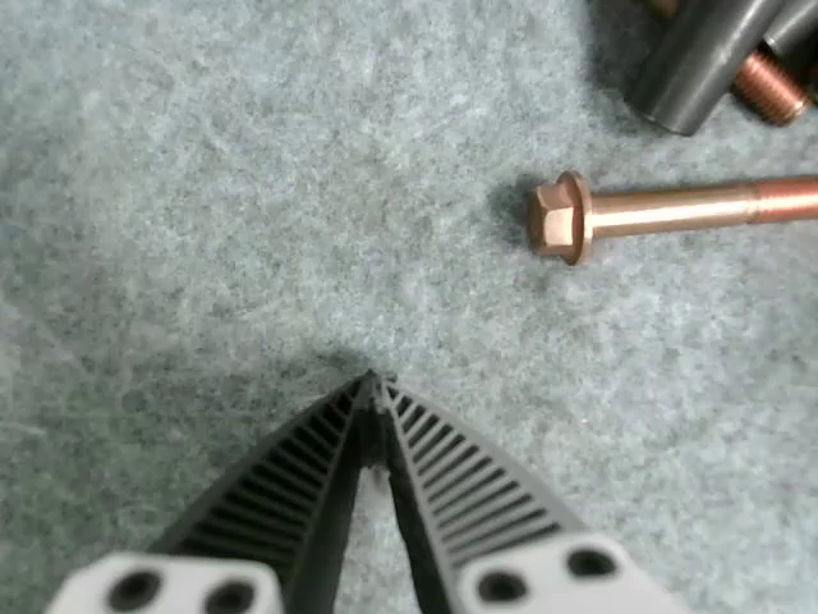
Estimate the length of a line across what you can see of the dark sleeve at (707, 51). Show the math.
True span ≈ 1.6 cm
Edge pixels: (670, 25), (735, 72)
Span in pixels = √((735 − 670)² + (72 − 25)²) = 80 px
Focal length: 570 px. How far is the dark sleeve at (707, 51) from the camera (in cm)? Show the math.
Distance from the camera = focal length × true span / span in pixels = 570 × 1.6 / 80 = 11.4 cm
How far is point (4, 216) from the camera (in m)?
0.140
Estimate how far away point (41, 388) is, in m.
0.137
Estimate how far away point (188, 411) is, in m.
0.135
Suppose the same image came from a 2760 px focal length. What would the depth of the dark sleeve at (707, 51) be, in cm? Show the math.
Distance from the camera = focal length × true span / span in pixels = 2760 × 1.6 / 80 = 55.2 cm
